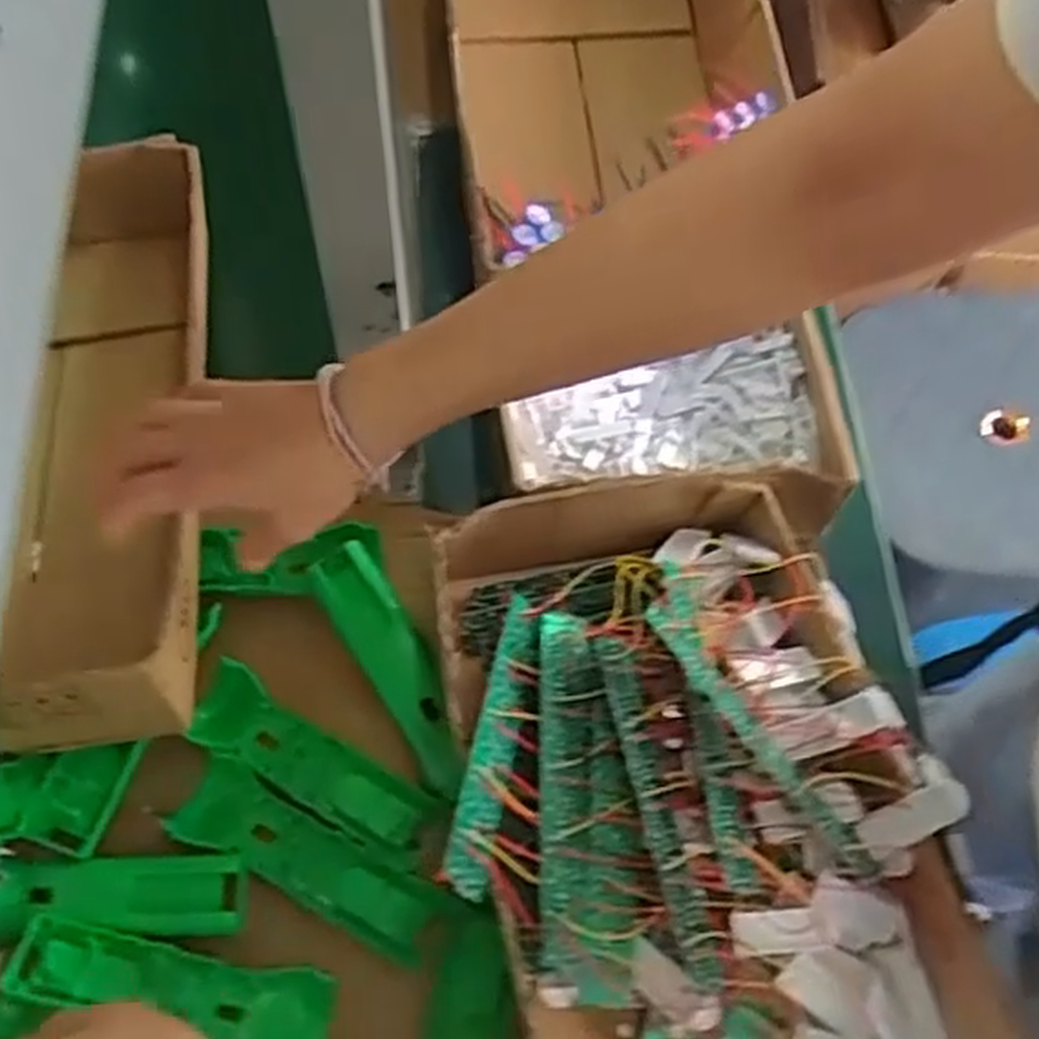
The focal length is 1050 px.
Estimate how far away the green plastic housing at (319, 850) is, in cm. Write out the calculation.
Opposite edges: (189, 792), (432, 924)
Physical size ≈ 15.1 cm
Apparent size = √((432 − 189)² + (924 − 792)²) = 277 px
Distance = focal length × physical size / apparent size = 1050 × 15.1 / 277 = 57.2 cm
